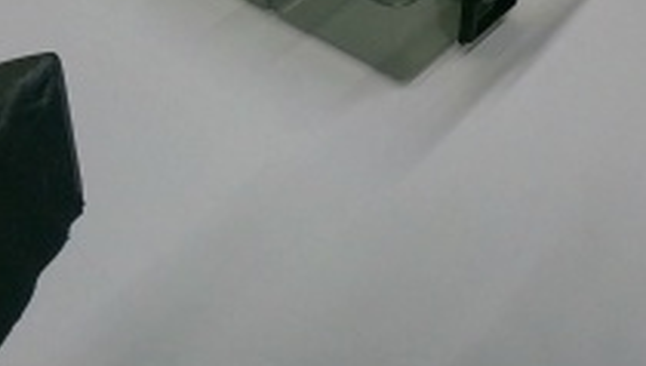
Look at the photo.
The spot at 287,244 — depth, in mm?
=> 174
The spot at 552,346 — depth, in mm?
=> 147
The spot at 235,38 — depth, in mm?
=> 236
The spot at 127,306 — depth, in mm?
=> 168
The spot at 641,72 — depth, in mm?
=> 197
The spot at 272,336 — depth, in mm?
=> 157
